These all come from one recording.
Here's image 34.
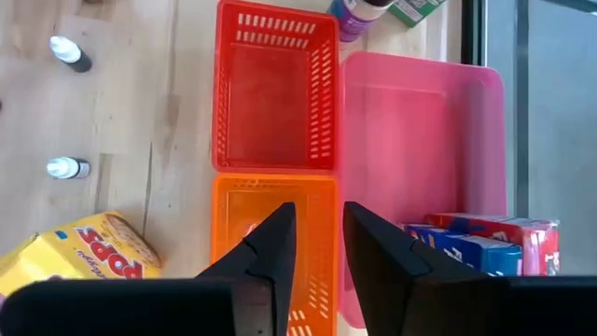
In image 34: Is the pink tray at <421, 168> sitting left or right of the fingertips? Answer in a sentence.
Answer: Horizontally, the pink tray at <421, 168> is offset from the gripper to the right.
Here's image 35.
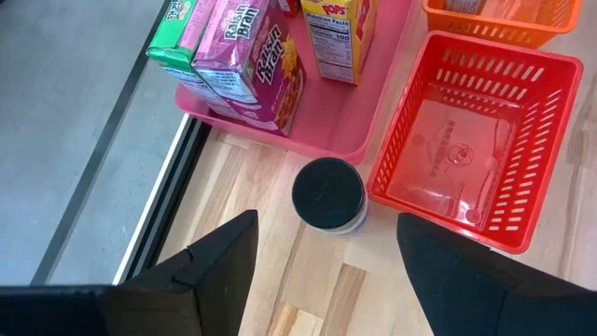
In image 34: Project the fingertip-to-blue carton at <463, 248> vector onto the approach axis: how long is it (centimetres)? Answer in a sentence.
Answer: The along-axis distance from the fingertips to the blue carton at <463, 248> works out to 11.9 centimeters.
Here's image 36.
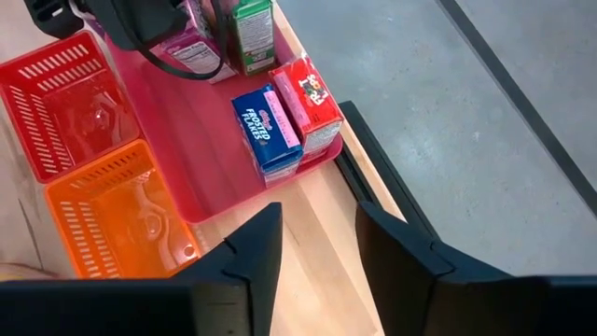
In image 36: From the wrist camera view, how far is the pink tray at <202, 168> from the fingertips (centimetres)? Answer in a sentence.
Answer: The separation between the fingertips and the pink tray at <202, 168> measures 29.9 centimeters.
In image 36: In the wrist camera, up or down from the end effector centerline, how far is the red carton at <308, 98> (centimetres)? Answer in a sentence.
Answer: For the arm to point straight at the red carton at <308, 98>, its up/down shift in the gripper's own frame is 1.9 centimeters up.
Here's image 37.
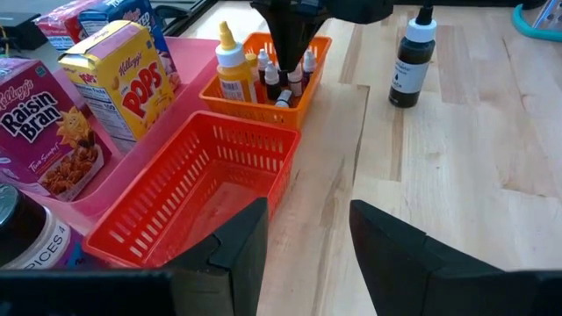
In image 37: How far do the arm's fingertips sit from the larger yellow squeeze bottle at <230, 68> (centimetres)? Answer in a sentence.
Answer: The gap from the gripper tips to the larger yellow squeeze bottle at <230, 68> is around 21.3 centimeters.
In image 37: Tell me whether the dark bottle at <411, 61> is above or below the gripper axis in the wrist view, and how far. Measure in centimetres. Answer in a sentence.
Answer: On the wrist cam picture, the dark bottle at <411, 61> is away from where the fingers aim, vertically, by 5.3 centimeters up.
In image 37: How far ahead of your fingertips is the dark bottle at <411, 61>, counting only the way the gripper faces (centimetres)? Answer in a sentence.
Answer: Counting only the direction the gripper points, the dark bottle at <411, 61> is ahead of the jaw tips by 22.5 centimeters.
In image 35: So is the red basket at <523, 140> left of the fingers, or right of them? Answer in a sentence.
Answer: To center on the red basket at <523, 140>, the arm must translate right.
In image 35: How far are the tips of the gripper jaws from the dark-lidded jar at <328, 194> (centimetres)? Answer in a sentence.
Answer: The straight-line distance between the gripper tips and the dark-lidded jar at <328, 194> is 7.3 centimeters.
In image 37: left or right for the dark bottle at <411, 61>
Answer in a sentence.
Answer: To center on the dark bottle at <411, 61>, the arm must translate right.
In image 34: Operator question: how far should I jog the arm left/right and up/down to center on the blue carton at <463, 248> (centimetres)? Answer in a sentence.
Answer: In the plane at right angles to the fingers, the tool must move to align with the blue carton at <463, 248> by 12.9 centimeters to the right and 9.7 centimeters down.
